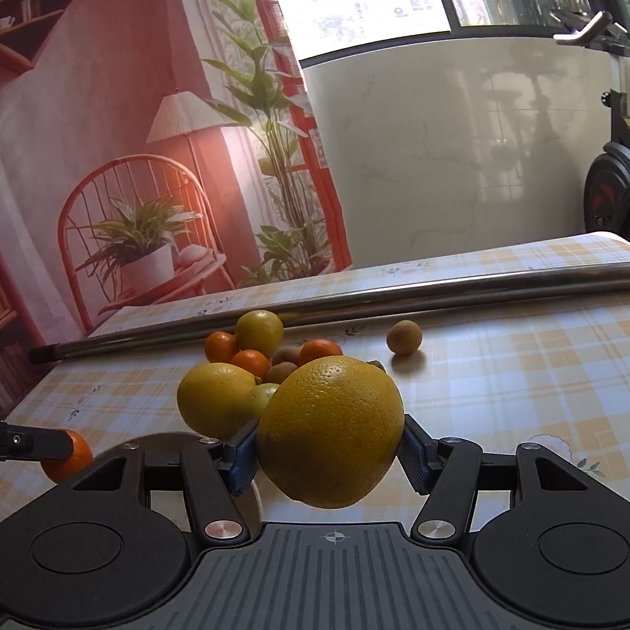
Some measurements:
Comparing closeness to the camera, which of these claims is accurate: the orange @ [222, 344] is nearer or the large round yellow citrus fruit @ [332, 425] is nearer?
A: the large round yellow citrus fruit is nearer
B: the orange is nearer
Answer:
A
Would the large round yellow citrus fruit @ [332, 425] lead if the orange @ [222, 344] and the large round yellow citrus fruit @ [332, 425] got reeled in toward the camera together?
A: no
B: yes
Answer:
B
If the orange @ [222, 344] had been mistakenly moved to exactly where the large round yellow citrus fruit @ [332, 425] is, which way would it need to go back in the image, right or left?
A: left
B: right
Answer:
A
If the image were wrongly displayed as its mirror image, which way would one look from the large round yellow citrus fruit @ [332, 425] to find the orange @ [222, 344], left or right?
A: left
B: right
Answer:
B
